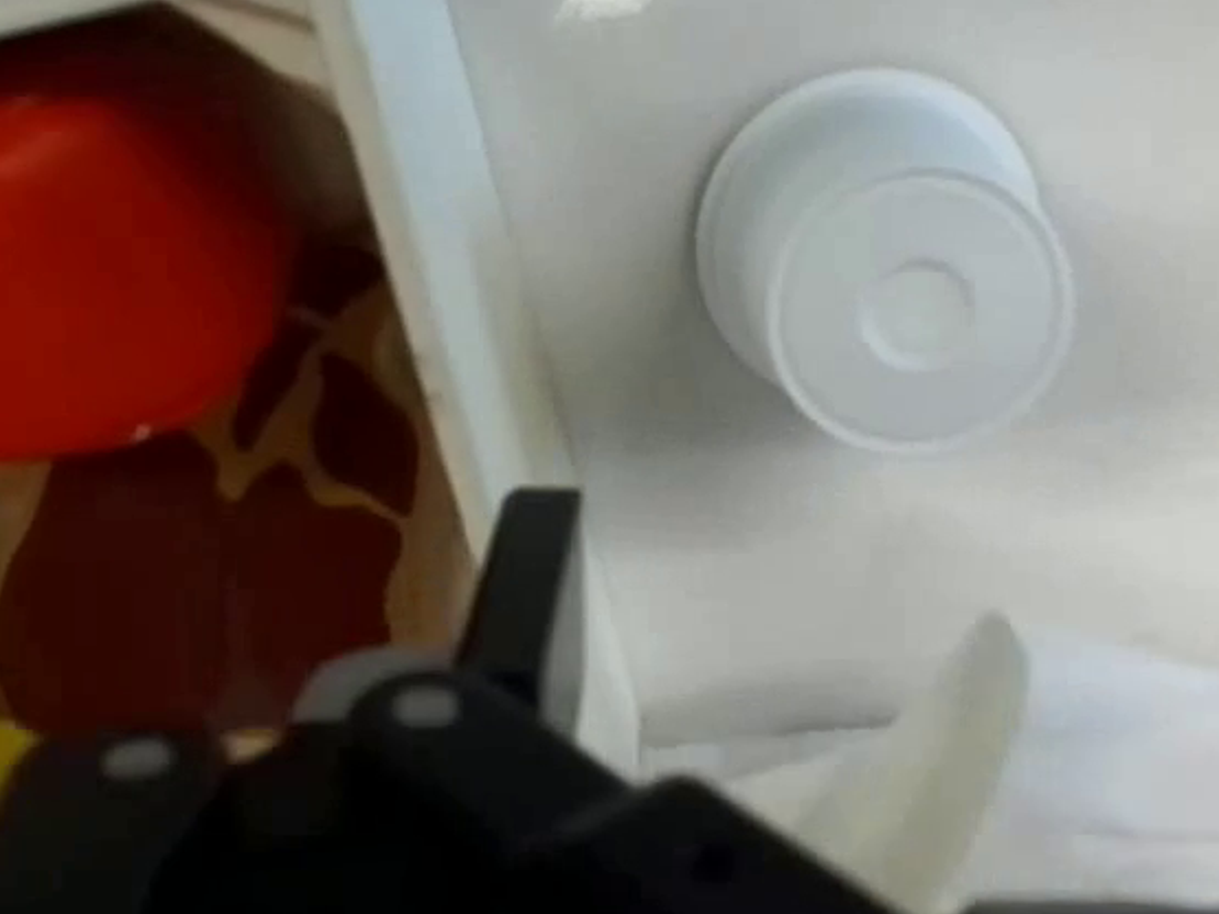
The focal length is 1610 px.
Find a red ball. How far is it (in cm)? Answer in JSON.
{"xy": [25, 236], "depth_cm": 18.6}
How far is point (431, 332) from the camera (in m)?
0.178
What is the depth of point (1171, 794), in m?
0.215
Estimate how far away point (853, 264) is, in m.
0.229
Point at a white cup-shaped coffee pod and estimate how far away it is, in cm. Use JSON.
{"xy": [884, 280], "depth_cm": 22.8}
